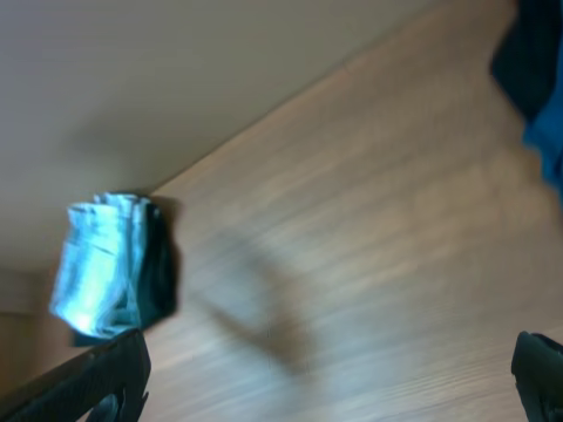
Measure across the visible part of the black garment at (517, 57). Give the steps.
True size ~ 7.8 cm
Edges: (494, 54), (556, 62)
Size in the image = sqrt((556 - 494)**2 + (62 - 54)**2) = 63 px
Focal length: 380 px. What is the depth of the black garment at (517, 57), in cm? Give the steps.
Distance = focal length * true size / size in the image = 380 * 7.8 / 63 = 47.0 cm
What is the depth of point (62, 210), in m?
0.81
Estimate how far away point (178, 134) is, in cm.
70.8
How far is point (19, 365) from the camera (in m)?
0.88
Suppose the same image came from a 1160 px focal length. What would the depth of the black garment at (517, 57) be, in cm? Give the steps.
Distance = focal length * true size / size in the image = 1160 * 7.8 / 63 = 143.6 cm
